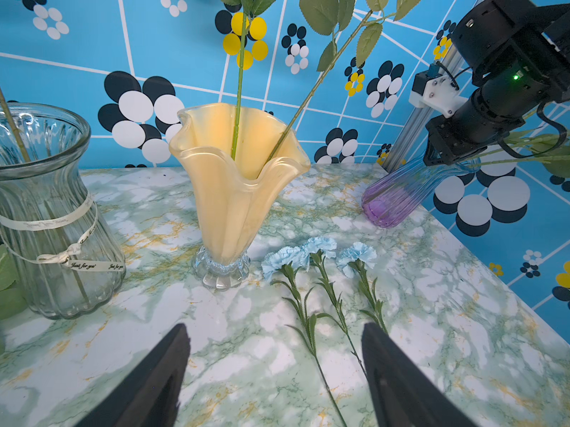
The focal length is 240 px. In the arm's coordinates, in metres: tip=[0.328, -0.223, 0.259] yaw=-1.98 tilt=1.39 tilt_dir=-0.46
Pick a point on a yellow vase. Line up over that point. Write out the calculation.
Yellow vase: at (236, 192)
Going straight down, the gripper lands: below the picture
Gap right in the picture ≈ -0.022 m
Gap up in the picture ≈ 0.140 m
Picture right, in the arm's axes = (cos(yaw), sin(yaw)) = (cos(-1.98), sin(-1.98)) = (-0.398, -0.917)
Picture up, in the arm's axes = (-sin(yaw), cos(yaw)) = (0.917, -0.398)
Move = gap right × picture right + gap up × picture up = -0.022 × (-0.398, -0.917) + 0.140 × (0.917, -0.398) = (0.137, -0.036) m
New position = tip + move = (0.328, -0.223) + (0.137, -0.036) = (0.465, -0.259) m
Length of the move = √(0.137² + (-0.036)²) = 0.142 m
Lined up to begin with (within 0.02 m)? 0.142 ≥ 0.02, so no
